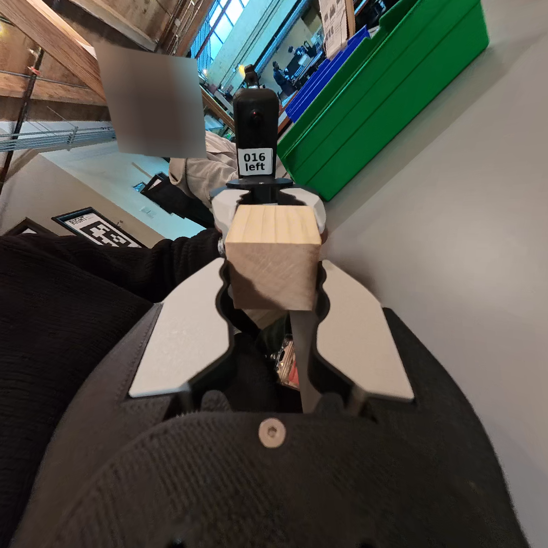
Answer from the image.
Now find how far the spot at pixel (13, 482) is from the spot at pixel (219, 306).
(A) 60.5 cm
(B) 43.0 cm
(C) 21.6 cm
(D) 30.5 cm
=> (C) 21.6 cm
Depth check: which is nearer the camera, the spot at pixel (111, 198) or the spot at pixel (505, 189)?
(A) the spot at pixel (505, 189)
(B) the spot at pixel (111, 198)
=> (A) the spot at pixel (505, 189)
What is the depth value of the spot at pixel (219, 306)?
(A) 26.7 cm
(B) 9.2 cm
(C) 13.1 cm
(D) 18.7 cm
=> (B) 9.2 cm
